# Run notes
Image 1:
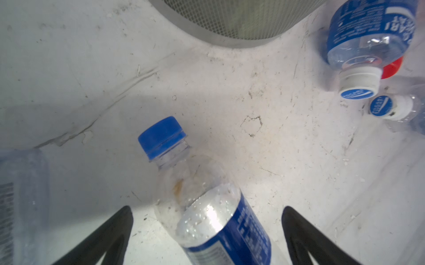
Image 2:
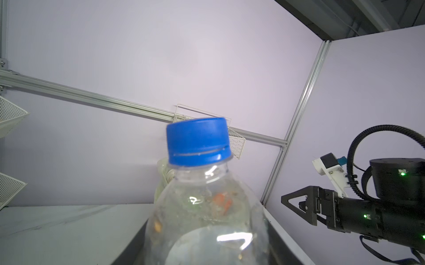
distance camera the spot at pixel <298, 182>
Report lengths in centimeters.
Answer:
82.8 cm
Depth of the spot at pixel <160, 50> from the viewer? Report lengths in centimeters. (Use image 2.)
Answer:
53.4 cm
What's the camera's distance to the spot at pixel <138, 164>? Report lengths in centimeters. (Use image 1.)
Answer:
13.0 cm
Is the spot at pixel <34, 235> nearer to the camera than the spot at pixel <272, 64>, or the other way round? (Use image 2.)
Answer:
the spot at pixel <34, 235>
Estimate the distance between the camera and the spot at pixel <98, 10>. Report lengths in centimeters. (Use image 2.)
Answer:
44.7 cm
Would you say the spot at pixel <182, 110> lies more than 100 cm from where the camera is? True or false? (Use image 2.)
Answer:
false
